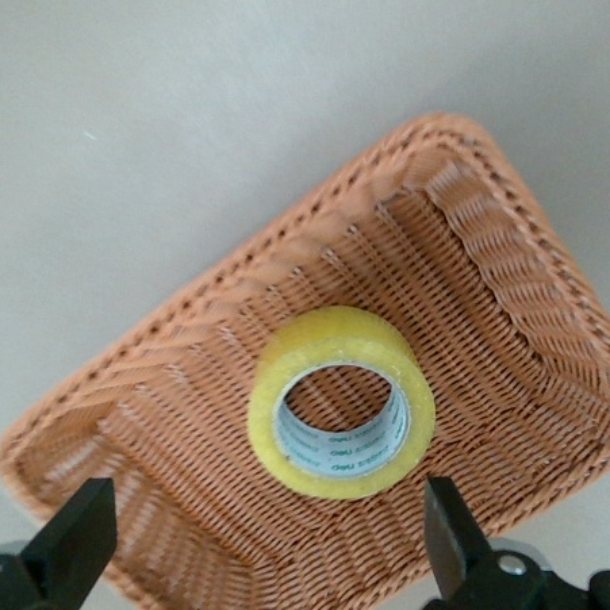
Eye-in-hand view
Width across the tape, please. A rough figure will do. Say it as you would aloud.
Eleven centimetres.
